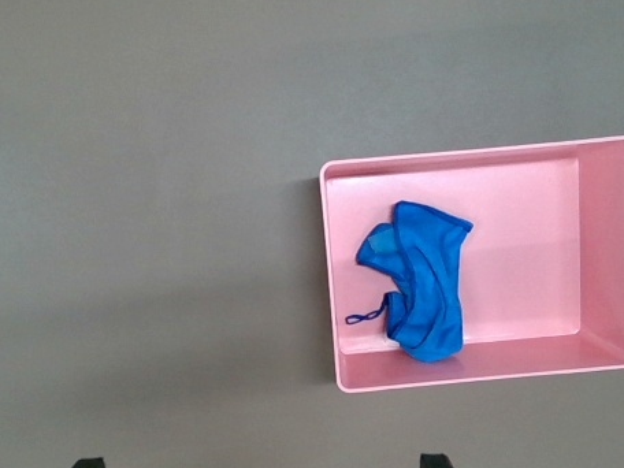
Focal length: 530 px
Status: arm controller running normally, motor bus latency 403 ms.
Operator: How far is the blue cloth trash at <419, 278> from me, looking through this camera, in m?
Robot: 0.607
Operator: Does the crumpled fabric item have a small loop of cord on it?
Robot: Yes, a small loop of cord sticks out from it.
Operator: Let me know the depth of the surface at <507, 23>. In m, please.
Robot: 0.621
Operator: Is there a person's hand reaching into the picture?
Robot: No, there is no hand in the picture.
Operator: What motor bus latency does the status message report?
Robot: 403 ms
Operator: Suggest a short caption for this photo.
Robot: Cloth item in an open container
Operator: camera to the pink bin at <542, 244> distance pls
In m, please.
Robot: 0.643
